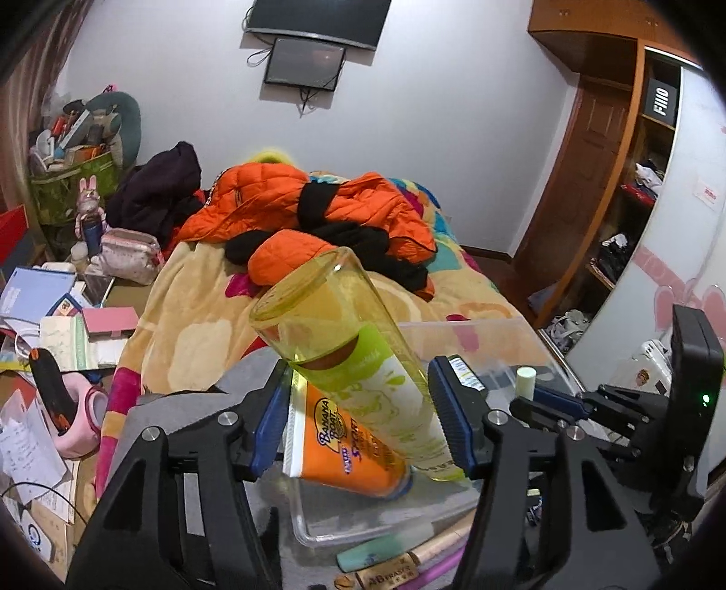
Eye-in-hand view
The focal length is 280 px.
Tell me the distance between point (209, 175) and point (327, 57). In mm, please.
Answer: 964 millimetres
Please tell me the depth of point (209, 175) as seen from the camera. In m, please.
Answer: 1.388 metres
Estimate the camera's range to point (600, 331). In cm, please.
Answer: 103.2 centimetres
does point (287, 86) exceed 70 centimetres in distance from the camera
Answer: yes
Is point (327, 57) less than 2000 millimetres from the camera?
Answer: yes
